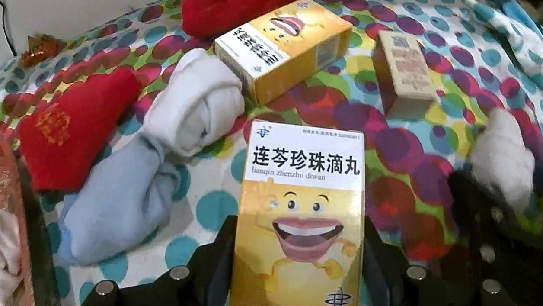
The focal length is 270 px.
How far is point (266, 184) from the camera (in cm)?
10.2
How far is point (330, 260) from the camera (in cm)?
9.4
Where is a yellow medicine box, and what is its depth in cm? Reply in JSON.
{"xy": [299, 219], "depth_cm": 9.9}
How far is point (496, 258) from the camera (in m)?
0.081
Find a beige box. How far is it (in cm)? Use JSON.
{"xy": [408, 67], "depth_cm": 15.5}
